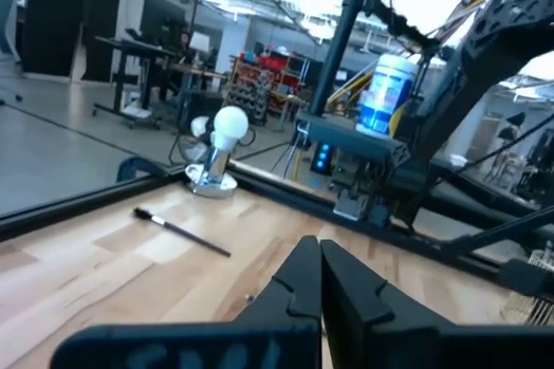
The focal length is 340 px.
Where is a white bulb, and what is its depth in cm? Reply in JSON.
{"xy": [231, 121], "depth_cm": 58.1}
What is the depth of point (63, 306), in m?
0.285
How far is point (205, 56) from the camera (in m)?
4.410
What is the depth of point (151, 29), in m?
3.754
